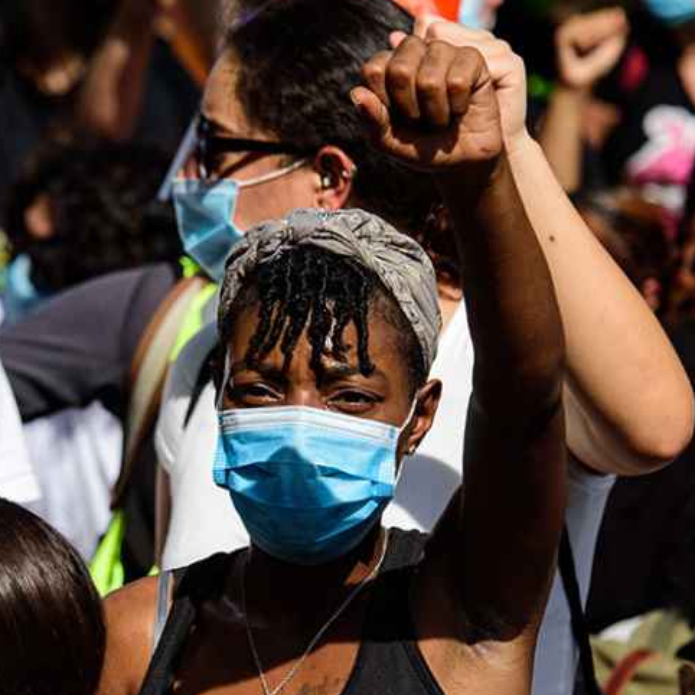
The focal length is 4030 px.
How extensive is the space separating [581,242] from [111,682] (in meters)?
0.77

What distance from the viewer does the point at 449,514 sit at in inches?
178

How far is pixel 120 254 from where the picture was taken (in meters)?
9.50

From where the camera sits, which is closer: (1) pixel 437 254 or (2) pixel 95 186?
(1) pixel 437 254

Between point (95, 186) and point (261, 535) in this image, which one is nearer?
point (261, 535)

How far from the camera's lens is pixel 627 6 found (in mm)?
16822

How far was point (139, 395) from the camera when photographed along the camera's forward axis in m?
6.40

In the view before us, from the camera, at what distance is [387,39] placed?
18.4 ft

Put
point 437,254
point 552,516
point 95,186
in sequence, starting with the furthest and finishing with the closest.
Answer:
point 95,186, point 437,254, point 552,516

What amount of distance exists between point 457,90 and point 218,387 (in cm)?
114

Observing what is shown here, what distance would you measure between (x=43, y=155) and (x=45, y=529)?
576 centimetres

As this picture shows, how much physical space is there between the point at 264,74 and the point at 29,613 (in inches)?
63.6

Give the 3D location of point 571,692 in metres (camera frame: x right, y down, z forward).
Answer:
(0.28, 0.44, 5.12)

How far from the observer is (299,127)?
18.5ft

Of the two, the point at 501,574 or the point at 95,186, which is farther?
the point at 95,186

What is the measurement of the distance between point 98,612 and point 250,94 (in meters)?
1.48

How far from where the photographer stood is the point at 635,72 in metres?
14.0

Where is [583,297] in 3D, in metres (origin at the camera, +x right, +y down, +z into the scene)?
(0.25, -0.05, 4.33)

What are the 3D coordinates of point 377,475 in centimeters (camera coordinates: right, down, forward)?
(3, 14, 451)

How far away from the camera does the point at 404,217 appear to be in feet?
17.6

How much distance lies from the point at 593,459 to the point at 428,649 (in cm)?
33

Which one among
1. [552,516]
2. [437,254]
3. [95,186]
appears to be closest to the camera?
[552,516]

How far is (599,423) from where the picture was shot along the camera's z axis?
444 centimetres
